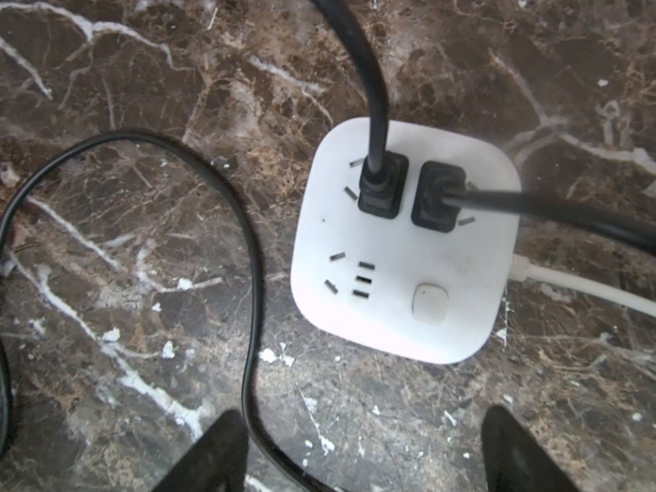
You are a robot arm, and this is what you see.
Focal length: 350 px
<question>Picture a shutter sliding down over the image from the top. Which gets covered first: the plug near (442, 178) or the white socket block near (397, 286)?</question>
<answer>the plug</answer>
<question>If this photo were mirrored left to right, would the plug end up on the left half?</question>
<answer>yes</answer>
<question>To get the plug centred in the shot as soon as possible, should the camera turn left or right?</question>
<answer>right</answer>
